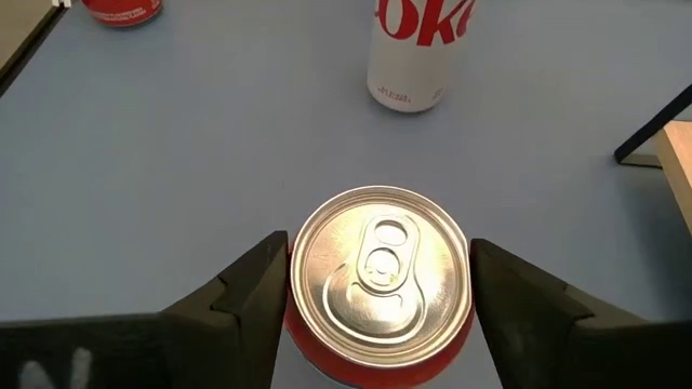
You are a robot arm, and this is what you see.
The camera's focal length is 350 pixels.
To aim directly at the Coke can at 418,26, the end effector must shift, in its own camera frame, up.
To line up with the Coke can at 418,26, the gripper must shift right.
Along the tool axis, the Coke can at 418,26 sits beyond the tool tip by fourteen centimetres.
